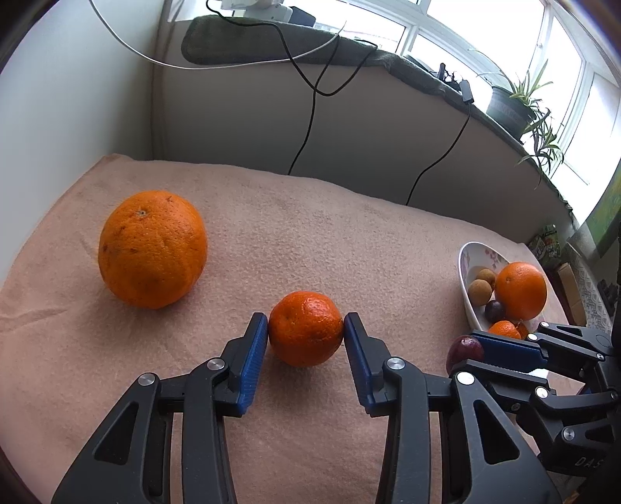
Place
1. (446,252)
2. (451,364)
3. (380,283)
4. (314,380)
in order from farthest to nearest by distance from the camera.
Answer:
(446,252) > (380,283) > (314,380) > (451,364)

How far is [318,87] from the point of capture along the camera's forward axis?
29.0cm

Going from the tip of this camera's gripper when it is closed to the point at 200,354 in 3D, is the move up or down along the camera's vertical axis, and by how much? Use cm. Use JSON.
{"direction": "down", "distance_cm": 1.9}

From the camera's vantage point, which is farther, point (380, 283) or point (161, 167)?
point (161, 167)

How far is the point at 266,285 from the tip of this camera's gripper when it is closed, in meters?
0.042

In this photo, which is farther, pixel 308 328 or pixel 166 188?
pixel 166 188

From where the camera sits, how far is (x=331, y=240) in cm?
20.3

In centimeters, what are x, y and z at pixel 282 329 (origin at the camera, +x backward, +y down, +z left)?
(-11.0, 3.4, 1.1)

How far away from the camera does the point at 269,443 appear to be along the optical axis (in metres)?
0.092

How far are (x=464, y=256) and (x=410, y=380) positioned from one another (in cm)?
19.0

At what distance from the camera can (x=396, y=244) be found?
0.228 meters

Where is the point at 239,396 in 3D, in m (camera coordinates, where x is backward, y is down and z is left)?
(-0.067, 0.046, 0.022)

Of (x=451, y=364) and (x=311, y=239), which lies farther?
(x=311, y=239)

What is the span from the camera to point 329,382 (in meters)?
0.125

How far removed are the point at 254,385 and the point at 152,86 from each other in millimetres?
434

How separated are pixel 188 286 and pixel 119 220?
0.179 feet

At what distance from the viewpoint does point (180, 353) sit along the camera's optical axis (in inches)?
4.38

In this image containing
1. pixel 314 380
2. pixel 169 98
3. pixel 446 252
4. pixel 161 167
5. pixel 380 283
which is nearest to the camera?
pixel 314 380

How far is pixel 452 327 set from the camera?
175mm

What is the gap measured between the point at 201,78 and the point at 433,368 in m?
0.452

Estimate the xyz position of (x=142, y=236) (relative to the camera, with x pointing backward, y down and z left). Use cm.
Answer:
(-9.8, -1.0, 8.1)

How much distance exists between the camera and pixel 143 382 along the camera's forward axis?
0.198ft

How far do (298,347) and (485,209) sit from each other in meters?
0.627

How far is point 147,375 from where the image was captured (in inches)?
2.55

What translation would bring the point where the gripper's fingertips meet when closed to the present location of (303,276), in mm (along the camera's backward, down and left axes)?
(-41, -21, 2)

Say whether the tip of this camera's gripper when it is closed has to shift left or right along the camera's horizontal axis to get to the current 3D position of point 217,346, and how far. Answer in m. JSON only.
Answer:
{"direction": "left", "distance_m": 0.049}

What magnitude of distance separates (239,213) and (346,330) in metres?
0.136
